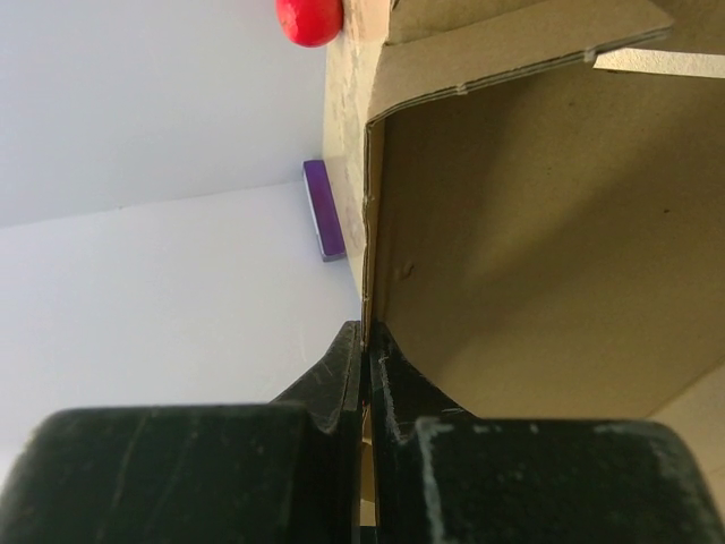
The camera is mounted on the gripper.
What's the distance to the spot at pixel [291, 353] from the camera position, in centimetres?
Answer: Somewhere near 78.3 centimetres.
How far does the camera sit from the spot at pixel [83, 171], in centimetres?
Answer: Looks like 72.8 centimetres.
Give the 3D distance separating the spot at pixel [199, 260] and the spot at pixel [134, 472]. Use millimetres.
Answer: Just about 849 millimetres.
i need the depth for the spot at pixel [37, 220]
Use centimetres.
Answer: About 80.2 centimetres.
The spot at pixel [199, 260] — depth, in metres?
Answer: 0.823 metres from the camera.
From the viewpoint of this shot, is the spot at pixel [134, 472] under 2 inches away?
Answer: yes
